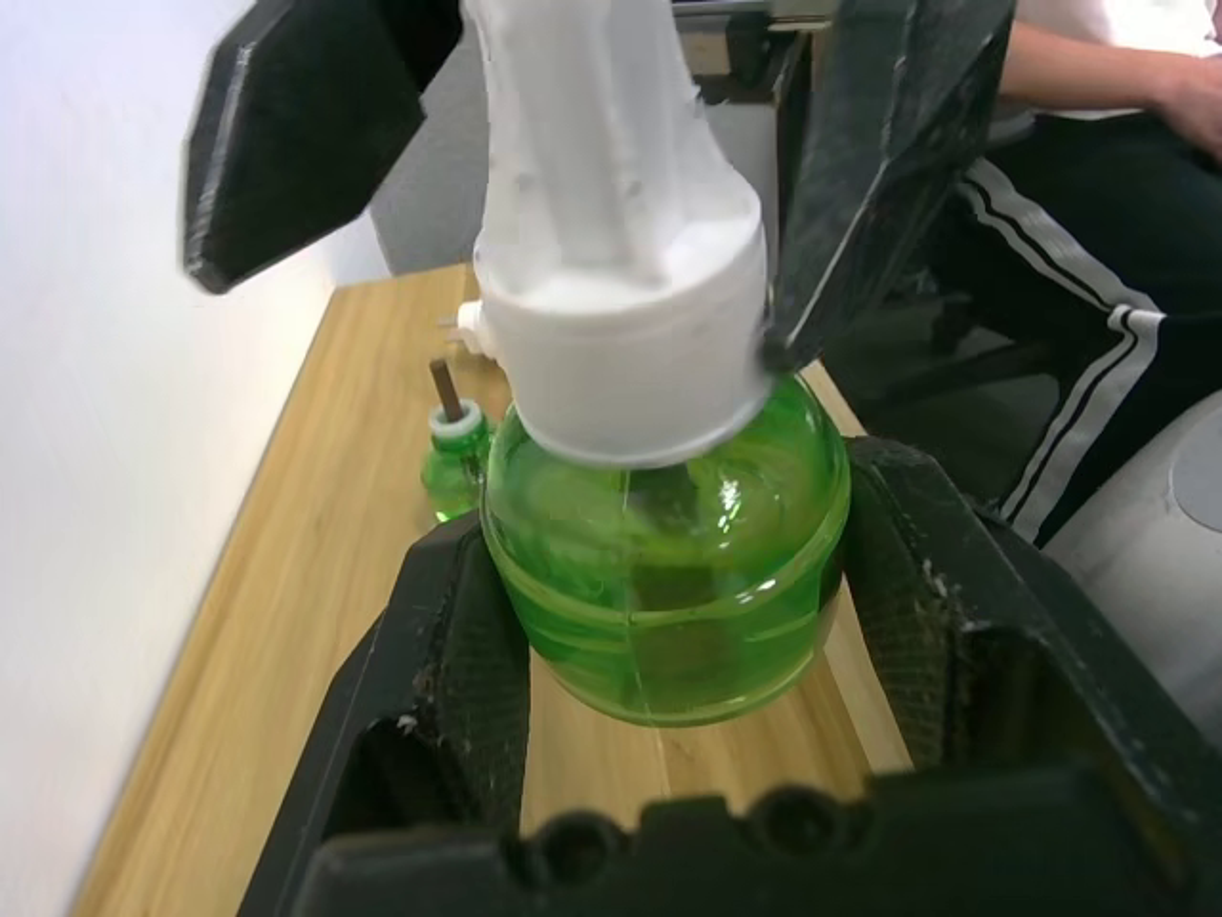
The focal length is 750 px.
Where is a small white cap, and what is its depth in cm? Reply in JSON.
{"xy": [621, 258], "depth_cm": 5.9}
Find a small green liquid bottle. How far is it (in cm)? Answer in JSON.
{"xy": [455, 463], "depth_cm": 29.7}
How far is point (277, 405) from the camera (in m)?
0.43
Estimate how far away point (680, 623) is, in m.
0.08
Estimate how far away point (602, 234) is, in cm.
5.8
